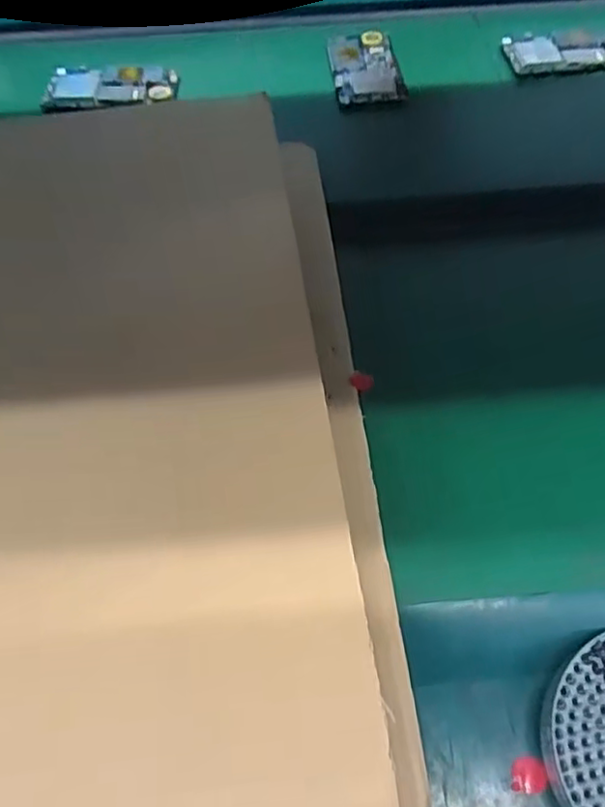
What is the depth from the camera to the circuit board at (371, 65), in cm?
60.8
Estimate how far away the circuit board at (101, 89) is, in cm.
58.9
